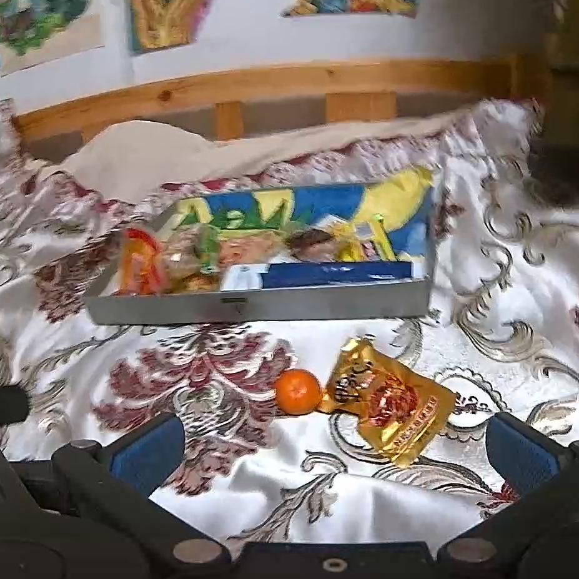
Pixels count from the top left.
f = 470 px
I want to know how far the gold packet near (400, 410) is from the camera. Use m.

0.298 meters

Hey, how wide's the tangerine near (296, 390)? Use m.

0.033 meters

Would a 0.03 meters slot accommodate the gold packet near (400, 410) widthwise?

no

what is distance of the tangerine near (296, 390) to the camera
Use m.

0.318 meters

